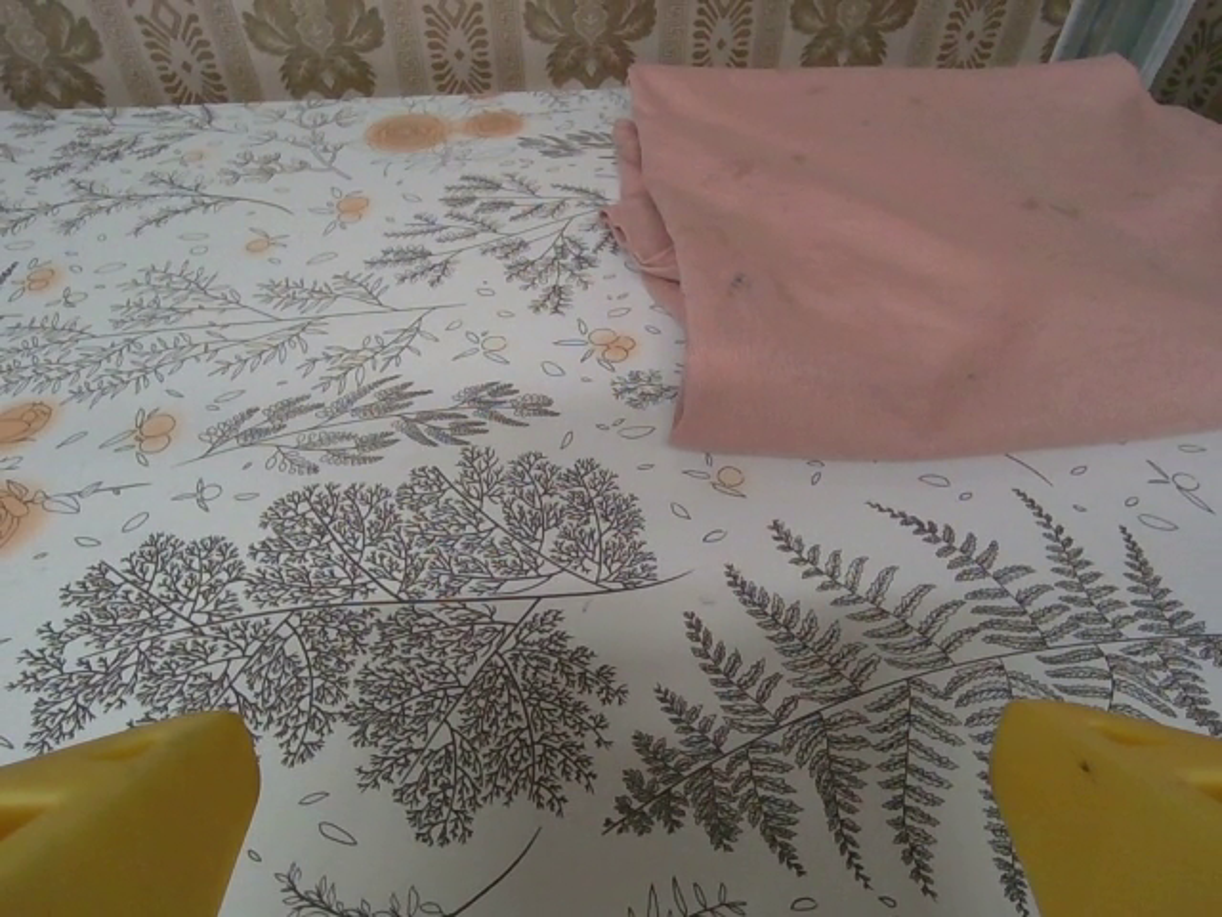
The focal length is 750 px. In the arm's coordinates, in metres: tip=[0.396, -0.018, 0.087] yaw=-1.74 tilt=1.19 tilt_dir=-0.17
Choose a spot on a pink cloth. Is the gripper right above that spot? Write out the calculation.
Pink cloth: at (909, 262)
Going straight down, the gripper lands at: (626, 888)
Gap right in the picture: about 0.095 m
Gap up in the picture: about 0.172 m
Picture right, in the arm's axes = (cos(yaw), sin(yaw)) = (cos(-1.74), sin(-1.74)) = (-0.168, -0.986)
Picture up, in the arm's axes = (-sin(yaw), cos(yaw)) = (0.986, -0.168)
Move = gap right * picture right + gap up * picture up = 0.095 * (-0.168, -0.986) + 0.172 * (0.986, -0.168) = (0.154, -0.123) m
Target = tip + move = (0.396, -0.018) + (0.154, -0.123) = (0.550, -0.141) m
Length of the move = sqrt(0.154^2 + (-0.123)^2) = 0.197 m
Lined up (within 0.02 m)? 0.197 >= 0.02, so no
